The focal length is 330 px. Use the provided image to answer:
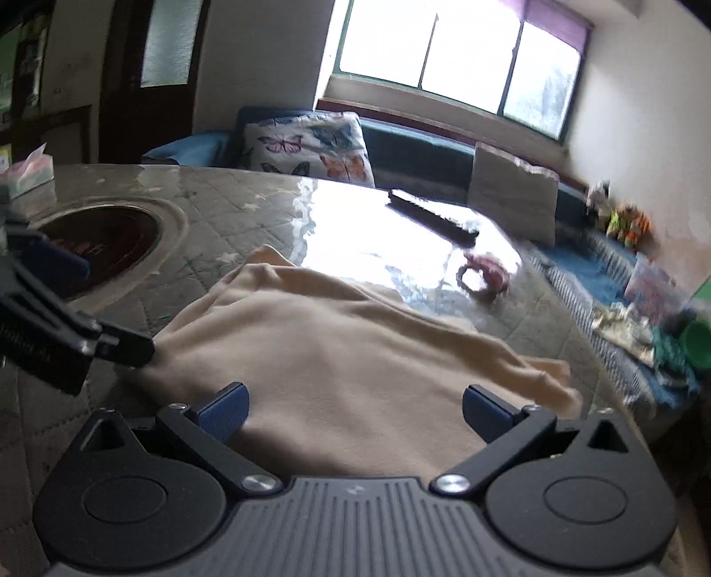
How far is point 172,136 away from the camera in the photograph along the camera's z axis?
185.0 cm

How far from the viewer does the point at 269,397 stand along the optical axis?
0.154 metres

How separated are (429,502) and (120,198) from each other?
527mm

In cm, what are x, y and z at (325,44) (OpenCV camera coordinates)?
(-17.7, -152.6, 145.1)

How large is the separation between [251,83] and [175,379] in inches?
80.93

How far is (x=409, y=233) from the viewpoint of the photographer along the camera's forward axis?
17.09 inches

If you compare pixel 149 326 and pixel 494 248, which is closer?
pixel 149 326

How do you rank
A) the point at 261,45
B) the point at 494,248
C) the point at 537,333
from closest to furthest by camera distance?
the point at 537,333 < the point at 494,248 < the point at 261,45

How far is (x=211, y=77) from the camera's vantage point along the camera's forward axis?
1526 mm

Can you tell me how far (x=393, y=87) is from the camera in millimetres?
2095

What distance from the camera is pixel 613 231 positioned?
1.572m

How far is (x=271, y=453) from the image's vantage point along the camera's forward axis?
13.6 centimetres

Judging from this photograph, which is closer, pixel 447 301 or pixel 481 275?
pixel 447 301

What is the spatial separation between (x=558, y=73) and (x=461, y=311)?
10.226ft

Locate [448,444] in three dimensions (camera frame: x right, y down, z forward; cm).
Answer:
(4.7, 6.9, 15.2)

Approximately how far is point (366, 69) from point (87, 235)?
2.583m

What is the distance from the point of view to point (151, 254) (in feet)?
0.920
